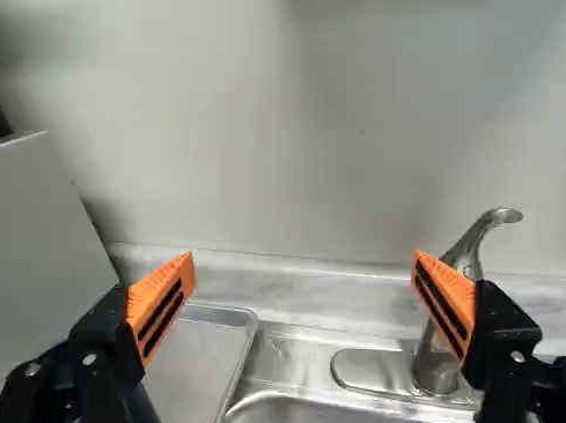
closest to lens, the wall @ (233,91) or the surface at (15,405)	surface at (15,405)
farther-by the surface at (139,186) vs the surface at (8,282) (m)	0.13
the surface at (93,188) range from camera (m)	0.48
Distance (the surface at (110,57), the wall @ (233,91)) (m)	0.17
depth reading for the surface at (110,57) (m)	0.35
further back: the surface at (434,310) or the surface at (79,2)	surface at (79,2)
